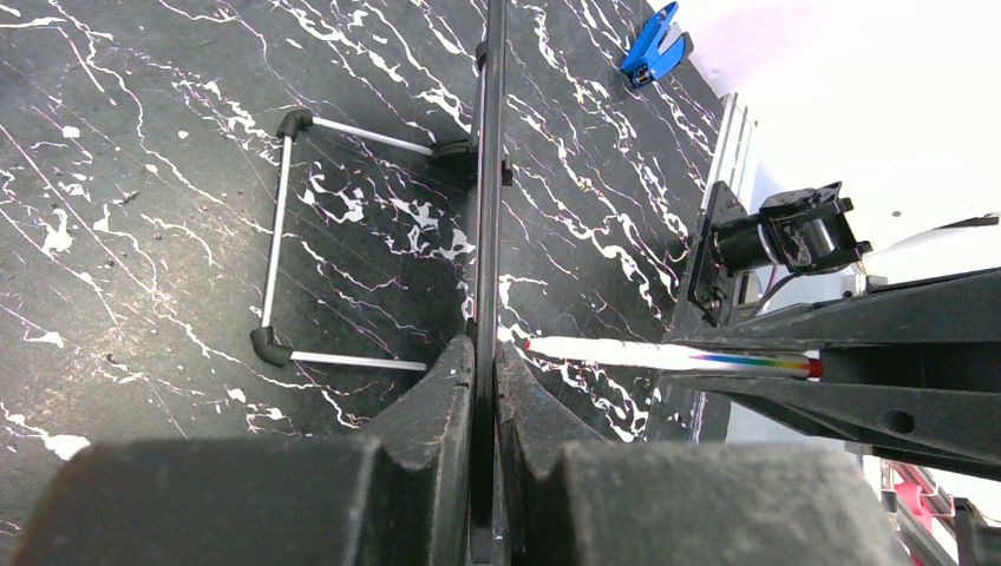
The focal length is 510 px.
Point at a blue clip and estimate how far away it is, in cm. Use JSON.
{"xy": [661, 47], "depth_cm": 60.4}
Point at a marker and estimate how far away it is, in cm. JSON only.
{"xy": [661, 356], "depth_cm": 20.8}
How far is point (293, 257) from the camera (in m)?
0.303
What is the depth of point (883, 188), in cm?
45.9
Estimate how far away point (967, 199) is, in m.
0.422
